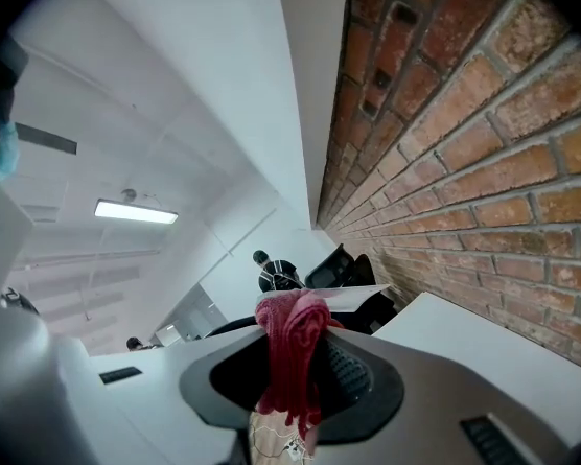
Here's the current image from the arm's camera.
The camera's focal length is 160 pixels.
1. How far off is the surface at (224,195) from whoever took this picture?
296.4 cm
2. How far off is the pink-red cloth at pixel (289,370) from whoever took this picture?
7.6 cm
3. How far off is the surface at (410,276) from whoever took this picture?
63.2 cm
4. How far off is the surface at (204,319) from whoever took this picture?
293.1 cm
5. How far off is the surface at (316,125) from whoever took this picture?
31.7 cm
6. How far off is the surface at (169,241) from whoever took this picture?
301.0 cm
